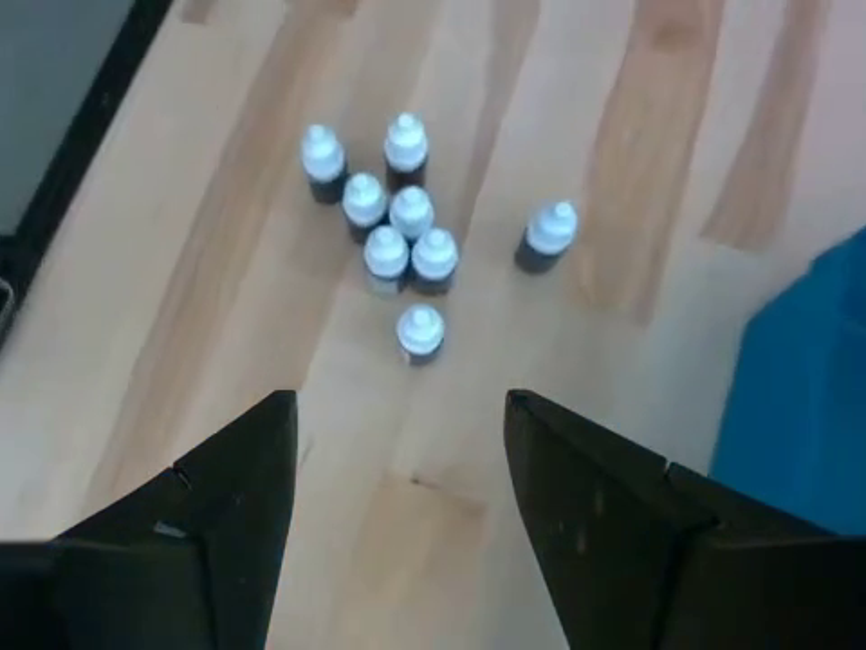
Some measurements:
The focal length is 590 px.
If the small white-capped bottle located at (551, 232) is tapped gently on its left side as the camera sees it, so it shifts a bit, are the cap located at (406, 143) and the small white-capped bottle located at (551, 232) further apart or closer together afterwards?
Further apart.
After a left-right flip of the image, is the small white-capped bottle located at (551, 232) to the right or left of the cap located at (406, 143)?
Left.
